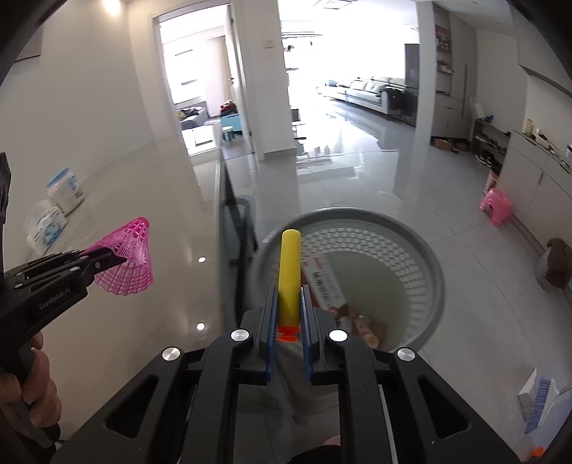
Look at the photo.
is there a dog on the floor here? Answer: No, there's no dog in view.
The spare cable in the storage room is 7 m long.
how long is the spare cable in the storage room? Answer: The spare cable is 7 m long.
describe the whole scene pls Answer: A black gripper reaches into a bright room with a shiny grey floor and white walls. A round grey container with a few items in it sits on the floor, next to a pale tabletop on the left. A doorway and a lounge area with a sofa are visible further back.
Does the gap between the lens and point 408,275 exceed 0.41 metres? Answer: nope
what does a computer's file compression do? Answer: It encodes a file's data so it takes up less storage space.
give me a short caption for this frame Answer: Gripper view of a bright home interior
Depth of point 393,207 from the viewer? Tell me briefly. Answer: Its depth is about 1.48 metres.
